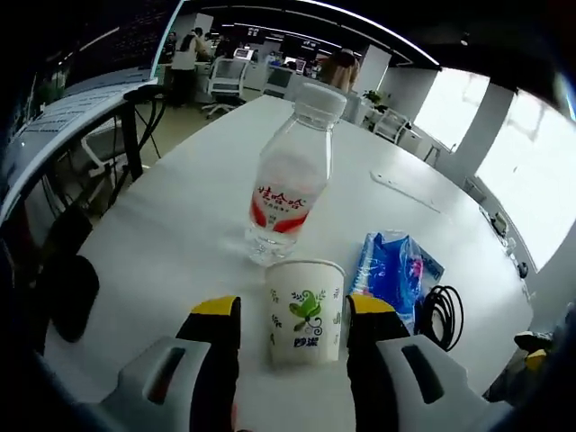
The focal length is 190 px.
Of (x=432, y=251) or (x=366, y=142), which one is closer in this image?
(x=432, y=251)

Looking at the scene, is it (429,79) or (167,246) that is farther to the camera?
(429,79)

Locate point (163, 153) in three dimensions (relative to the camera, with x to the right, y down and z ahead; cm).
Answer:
(-129.1, -61.1, 149.2)

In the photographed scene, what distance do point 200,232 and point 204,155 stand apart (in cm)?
18.2

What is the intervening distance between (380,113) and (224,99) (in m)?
2.560

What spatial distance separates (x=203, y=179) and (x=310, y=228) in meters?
0.180

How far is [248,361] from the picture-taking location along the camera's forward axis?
0.126 metres

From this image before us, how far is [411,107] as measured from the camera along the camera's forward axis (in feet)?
11.674

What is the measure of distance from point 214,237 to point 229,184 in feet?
0.333

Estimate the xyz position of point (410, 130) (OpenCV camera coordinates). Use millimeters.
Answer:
(2145, -1558, 2754)

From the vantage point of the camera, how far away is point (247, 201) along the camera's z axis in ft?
0.868

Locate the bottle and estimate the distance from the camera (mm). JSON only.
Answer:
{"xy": [292, 175], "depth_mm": 123}

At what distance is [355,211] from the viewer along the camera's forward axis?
327 mm

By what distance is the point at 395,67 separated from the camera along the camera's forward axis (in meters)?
4.225

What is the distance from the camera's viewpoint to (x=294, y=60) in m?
2.416

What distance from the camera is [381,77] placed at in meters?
4.248

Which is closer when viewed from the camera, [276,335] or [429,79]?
[276,335]

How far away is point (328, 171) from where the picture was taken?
0.131 metres

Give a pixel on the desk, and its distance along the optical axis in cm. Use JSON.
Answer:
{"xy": [172, 225], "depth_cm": 19.7}

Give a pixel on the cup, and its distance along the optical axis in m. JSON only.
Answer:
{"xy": [306, 310], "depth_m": 0.125}
